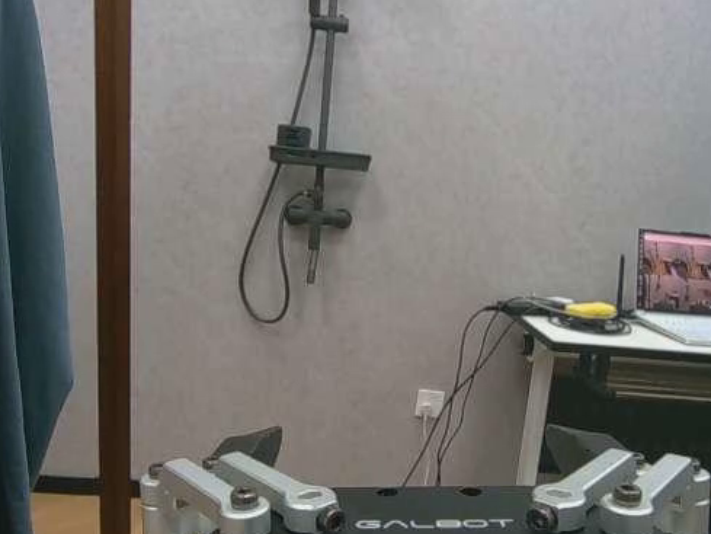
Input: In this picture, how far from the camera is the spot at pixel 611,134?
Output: 1660mm
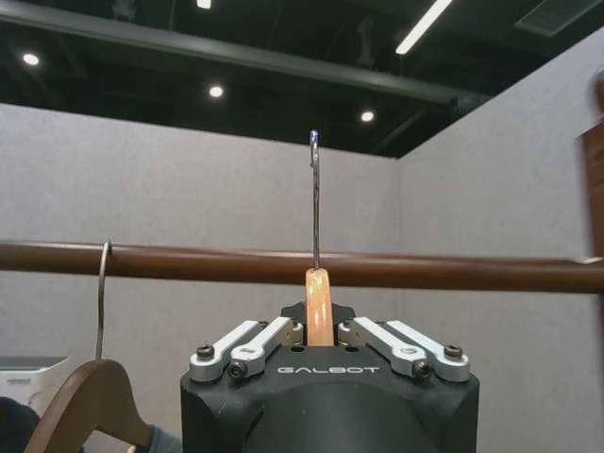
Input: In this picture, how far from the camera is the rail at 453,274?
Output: 254mm
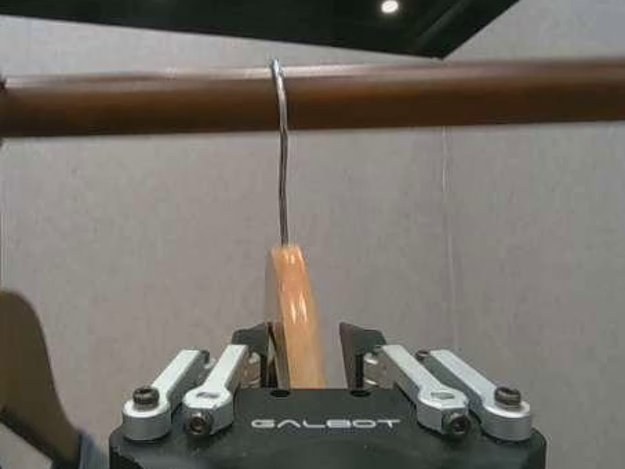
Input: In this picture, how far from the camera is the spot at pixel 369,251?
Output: 1806mm
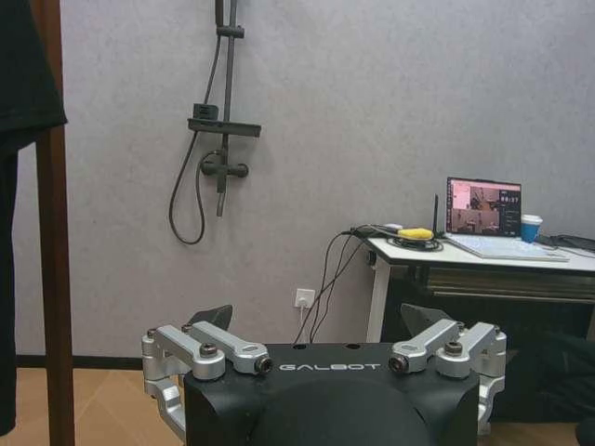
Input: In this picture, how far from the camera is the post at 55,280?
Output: 757mm
